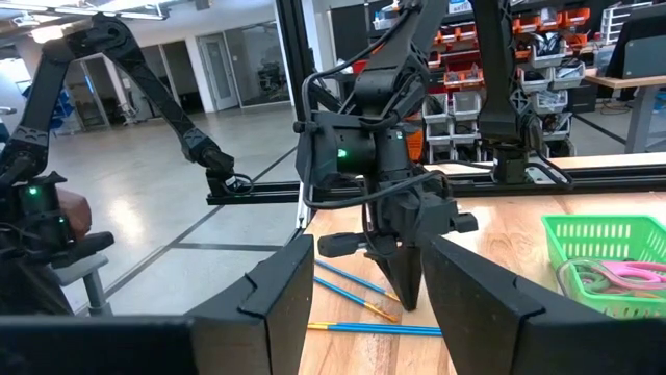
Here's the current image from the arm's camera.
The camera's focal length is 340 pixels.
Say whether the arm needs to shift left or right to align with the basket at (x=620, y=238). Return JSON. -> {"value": "right"}
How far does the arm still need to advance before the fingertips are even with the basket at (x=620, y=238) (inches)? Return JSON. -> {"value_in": 10.1}
